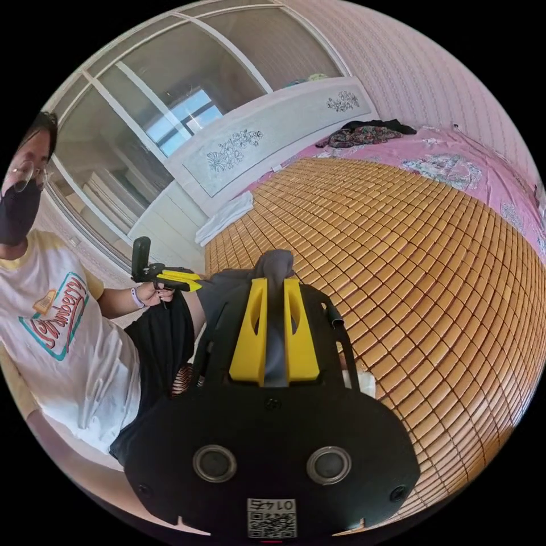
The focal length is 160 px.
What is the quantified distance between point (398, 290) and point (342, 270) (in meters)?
0.114

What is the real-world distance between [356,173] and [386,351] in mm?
586

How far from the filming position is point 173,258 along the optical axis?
126.6 cm

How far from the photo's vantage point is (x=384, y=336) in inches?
7.69

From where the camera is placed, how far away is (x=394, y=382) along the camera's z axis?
0.150 meters

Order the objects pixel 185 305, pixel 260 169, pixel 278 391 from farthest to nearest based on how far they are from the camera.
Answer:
pixel 260 169, pixel 185 305, pixel 278 391

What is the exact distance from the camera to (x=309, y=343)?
69 millimetres

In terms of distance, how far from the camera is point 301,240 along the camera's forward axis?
40.3 centimetres

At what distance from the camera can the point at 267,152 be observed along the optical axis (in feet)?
2.903

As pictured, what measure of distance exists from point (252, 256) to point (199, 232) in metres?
0.514

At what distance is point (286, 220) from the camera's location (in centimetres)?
50.0

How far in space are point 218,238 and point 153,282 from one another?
1.513 feet

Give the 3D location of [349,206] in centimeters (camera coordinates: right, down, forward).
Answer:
(20.9, -19.8, 38.3)

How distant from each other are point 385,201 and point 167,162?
3.956 feet

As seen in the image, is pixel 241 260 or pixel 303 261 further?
pixel 241 260

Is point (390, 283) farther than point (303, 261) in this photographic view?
No

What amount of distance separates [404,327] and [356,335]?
79 mm

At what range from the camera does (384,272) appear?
25.0cm

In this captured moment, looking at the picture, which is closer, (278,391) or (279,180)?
(278,391)

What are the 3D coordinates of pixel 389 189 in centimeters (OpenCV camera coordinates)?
(34.0, -26.3, 34.9)

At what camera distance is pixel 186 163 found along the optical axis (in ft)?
2.570

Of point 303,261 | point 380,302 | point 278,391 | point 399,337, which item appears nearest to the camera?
point 278,391

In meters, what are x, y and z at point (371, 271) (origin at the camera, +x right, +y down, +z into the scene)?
(0.183, -0.014, 0.264)
